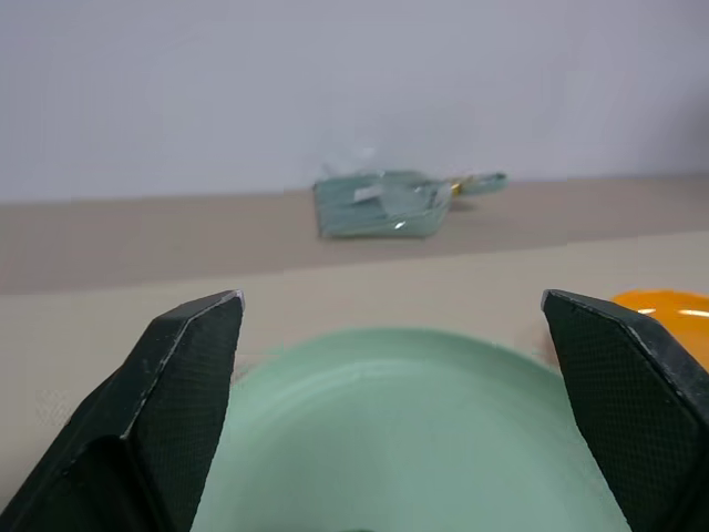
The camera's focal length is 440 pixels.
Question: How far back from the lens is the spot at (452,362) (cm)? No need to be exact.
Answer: ~23cm.

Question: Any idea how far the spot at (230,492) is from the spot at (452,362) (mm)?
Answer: ~126mm.

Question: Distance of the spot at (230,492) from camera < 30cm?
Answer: Yes.

